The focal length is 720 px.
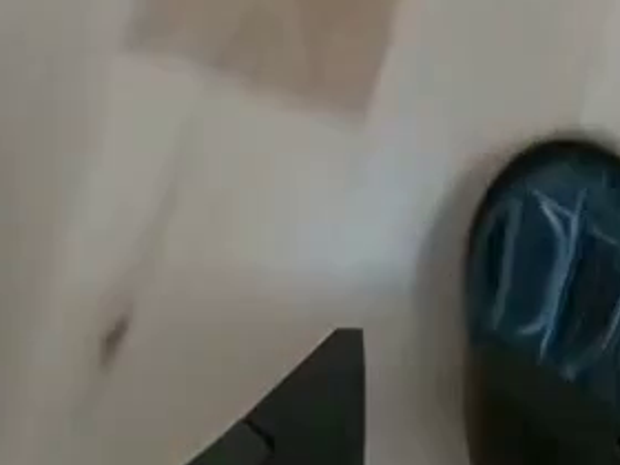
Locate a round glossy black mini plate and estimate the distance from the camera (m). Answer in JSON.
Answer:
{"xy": [579, 280], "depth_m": 0.135}

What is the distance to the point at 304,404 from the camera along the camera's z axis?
79 millimetres

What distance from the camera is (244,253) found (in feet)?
0.436

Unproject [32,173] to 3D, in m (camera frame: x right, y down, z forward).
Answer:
(-0.047, -0.010, 0.125)

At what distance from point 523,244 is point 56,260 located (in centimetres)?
8.4

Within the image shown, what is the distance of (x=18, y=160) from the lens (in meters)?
0.124

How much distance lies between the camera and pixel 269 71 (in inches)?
5.30

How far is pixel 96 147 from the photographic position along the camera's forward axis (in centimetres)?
12.7

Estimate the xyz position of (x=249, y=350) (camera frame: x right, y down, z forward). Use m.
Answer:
(-0.011, 0.022, 0.133)

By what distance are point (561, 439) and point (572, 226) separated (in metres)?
0.074

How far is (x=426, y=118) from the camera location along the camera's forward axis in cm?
14.2

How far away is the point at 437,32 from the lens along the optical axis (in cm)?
14.3

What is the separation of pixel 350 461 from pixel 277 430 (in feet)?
0.039

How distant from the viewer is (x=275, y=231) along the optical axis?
13.4 centimetres
